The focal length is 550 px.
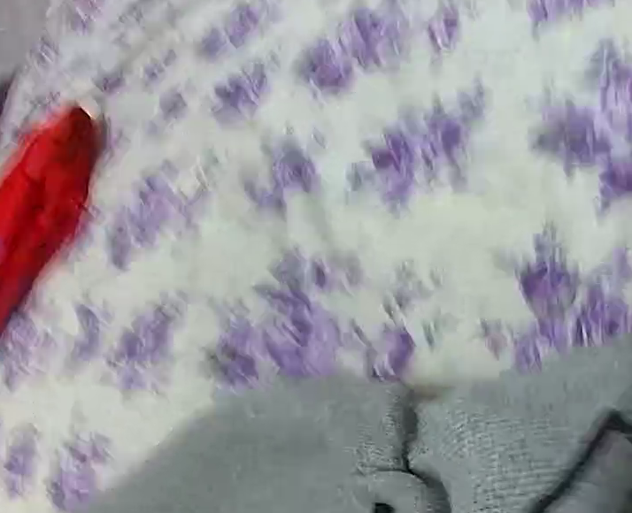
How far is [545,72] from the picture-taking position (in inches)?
8.21

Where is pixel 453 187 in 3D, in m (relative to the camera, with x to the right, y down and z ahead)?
(0.051, -0.027, 0.203)

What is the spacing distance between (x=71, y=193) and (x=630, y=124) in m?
0.38

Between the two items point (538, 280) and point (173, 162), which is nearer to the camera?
point (538, 280)

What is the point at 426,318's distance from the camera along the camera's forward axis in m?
0.18

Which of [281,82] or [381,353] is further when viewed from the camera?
[281,82]

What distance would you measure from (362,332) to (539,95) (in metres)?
0.12

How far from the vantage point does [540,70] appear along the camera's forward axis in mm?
211

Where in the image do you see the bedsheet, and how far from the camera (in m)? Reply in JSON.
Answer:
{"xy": [531, 153], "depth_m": 0.191}

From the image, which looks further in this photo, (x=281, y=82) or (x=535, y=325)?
(x=281, y=82)

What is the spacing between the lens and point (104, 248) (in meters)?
0.35

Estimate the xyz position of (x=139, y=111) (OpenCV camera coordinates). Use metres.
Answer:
(-0.155, -0.129, 0.444)

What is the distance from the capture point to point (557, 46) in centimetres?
21.4

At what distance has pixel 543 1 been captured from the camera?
23.4 centimetres

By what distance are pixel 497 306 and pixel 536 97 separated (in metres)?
0.10

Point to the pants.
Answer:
(231, 488)

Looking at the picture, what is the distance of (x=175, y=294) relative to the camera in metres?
0.27

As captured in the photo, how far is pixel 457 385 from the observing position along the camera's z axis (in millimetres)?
162

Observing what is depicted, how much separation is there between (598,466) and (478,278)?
0.310 feet
